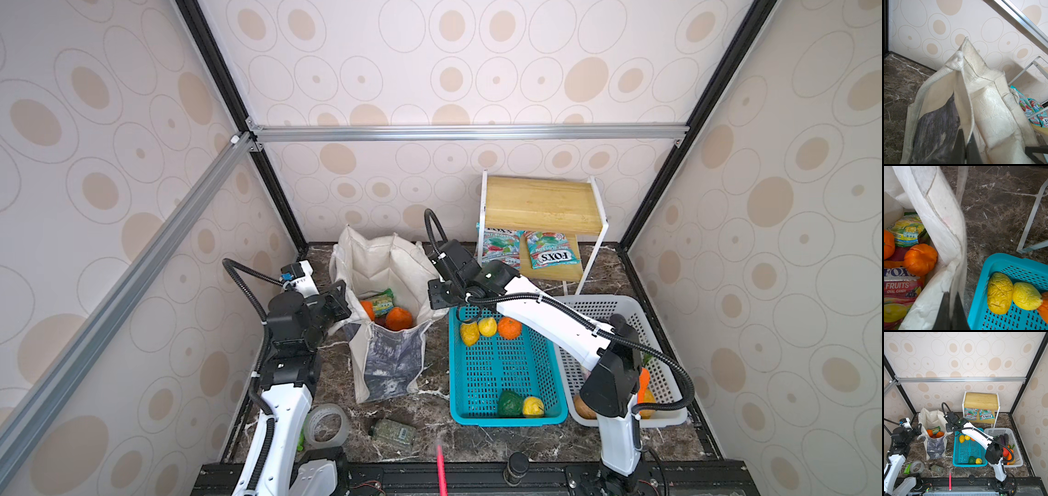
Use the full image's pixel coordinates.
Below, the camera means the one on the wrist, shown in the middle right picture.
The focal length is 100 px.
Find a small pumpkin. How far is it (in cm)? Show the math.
Location: (920, 259)
Edge pixels: (909, 249), (931, 269)
Apparent span = √((931 − 909)² + (269 − 249)²) = 30 px
Real span ≈ 6.0 cm
Depth = focal length × real span ÷ apparent span = 100 × 6.0 ÷ 30 = 20.0 cm
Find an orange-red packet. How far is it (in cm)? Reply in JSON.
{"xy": [893, 290], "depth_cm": 18.0}
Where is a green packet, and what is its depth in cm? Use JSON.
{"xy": [907, 230], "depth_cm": 22.7}
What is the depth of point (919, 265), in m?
0.194
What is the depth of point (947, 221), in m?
0.084
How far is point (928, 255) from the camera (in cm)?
20.9
